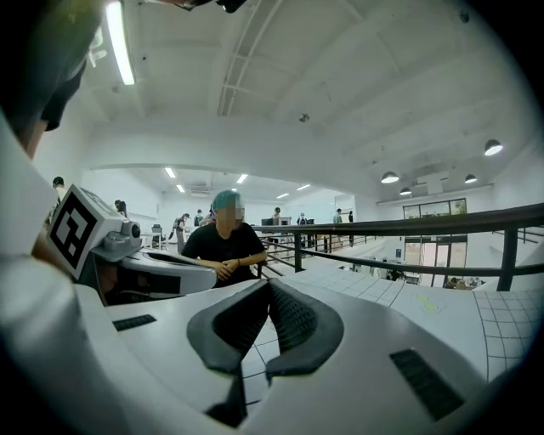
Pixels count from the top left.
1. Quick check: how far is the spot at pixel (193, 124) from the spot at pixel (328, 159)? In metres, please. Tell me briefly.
3.7 metres or so.
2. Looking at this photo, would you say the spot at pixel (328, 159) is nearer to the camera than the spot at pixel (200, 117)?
No.
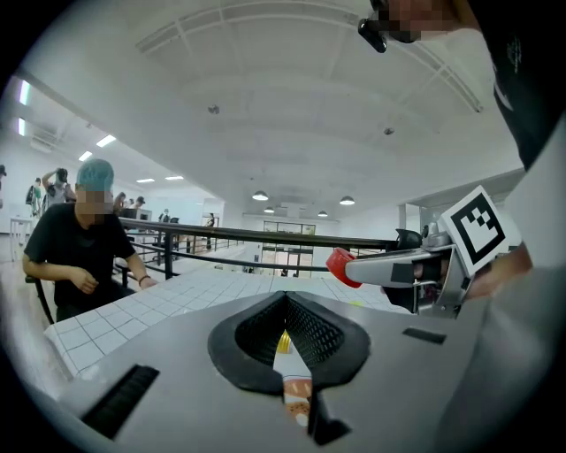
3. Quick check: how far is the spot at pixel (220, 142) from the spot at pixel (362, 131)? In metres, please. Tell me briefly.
3.8 metres or so.
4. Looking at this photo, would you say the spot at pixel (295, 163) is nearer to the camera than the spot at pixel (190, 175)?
No.
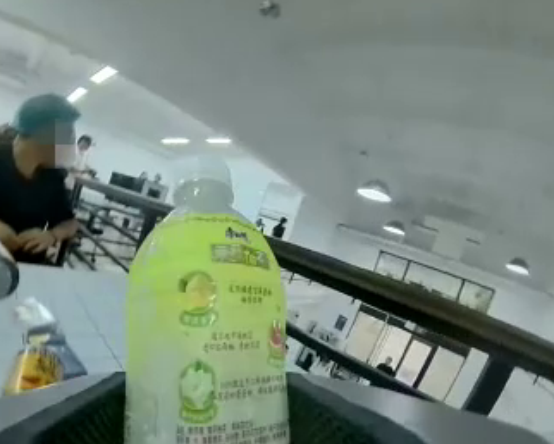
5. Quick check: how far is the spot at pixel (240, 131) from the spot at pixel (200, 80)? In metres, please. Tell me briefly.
1.0 metres or so.
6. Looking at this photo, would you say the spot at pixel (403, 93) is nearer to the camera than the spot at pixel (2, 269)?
No.
